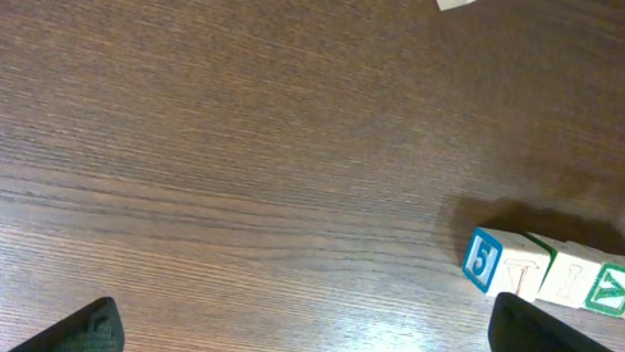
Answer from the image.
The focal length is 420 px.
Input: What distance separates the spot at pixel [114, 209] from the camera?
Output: 21.7 centimetres
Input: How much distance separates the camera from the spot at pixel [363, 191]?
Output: 23.5 centimetres
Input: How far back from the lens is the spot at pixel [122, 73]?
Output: 20.1 centimetres
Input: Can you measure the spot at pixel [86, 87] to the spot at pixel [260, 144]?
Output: 8.9 centimetres
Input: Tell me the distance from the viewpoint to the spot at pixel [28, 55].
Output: 19.3 centimetres
